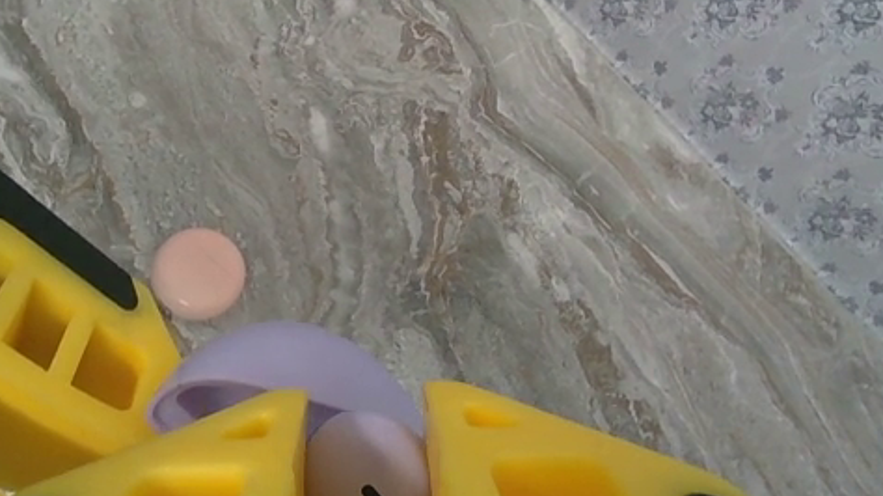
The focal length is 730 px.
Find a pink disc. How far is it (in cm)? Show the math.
Pixel: (200, 273)
Edges: (166, 241), (229, 304)
Apparent span = sqrt((229 - 166)^2 + (304 - 241)^2) = 89 px
Actual span: about 4.7 cm
Distance = focal length * actual span / apparent span = 730 * 4.7 / 89 = 38.6 cm
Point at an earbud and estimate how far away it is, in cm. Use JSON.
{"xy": [366, 461], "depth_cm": 8.6}
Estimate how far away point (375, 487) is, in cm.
8.6
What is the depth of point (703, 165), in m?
0.58
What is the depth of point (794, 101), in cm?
53.1
